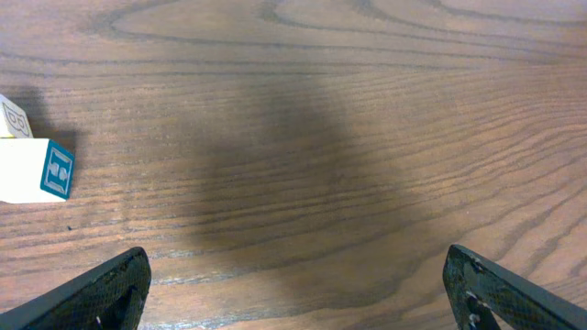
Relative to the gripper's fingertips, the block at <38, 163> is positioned 14cm to the left, 0cm up and 7cm forward.
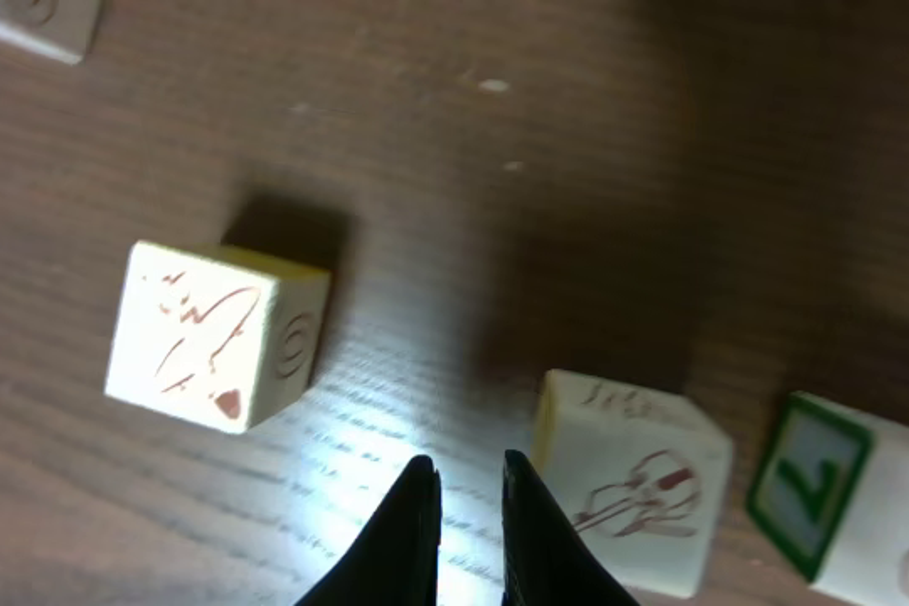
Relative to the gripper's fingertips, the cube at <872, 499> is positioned 7cm to the right, 0cm up and 0cm back.
